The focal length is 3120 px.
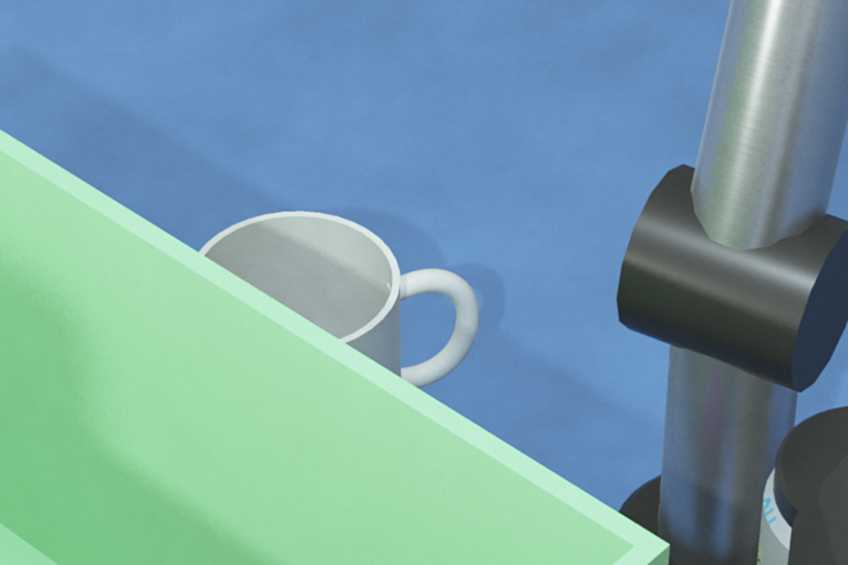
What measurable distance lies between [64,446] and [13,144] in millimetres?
141

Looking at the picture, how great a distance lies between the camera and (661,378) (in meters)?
1.366

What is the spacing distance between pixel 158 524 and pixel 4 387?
0.286 ft

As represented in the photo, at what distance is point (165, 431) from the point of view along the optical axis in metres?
1.160

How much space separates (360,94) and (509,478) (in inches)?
20.71

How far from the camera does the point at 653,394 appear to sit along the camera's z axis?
1.358m

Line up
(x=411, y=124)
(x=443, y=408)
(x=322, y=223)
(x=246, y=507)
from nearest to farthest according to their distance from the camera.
(x=443, y=408) → (x=246, y=507) → (x=322, y=223) → (x=411, y=124)

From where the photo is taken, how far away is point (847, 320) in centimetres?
117.2

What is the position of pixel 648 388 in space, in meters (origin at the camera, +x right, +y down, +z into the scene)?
(0.098, 0.046, 1.361)

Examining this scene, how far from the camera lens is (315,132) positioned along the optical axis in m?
1.495

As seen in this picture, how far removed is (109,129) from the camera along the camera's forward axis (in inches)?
58.95

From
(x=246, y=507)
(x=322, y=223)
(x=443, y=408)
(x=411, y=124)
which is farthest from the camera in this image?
(x=411, y=124)

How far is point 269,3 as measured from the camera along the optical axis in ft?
5.158

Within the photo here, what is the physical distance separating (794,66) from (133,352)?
263 mm

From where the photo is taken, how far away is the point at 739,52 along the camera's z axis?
1105mm

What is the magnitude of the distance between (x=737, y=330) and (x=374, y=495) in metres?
0.150

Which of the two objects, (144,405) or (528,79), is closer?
(144,405)

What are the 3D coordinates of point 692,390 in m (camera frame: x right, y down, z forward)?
(0.101, 0.041, 1.171)

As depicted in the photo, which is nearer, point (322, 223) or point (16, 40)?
point (322, 223)

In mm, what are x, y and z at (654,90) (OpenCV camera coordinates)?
(112, -94, 1518)

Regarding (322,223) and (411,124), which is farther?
(411,124)

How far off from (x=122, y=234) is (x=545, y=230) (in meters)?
0.370

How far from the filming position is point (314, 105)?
1.510m
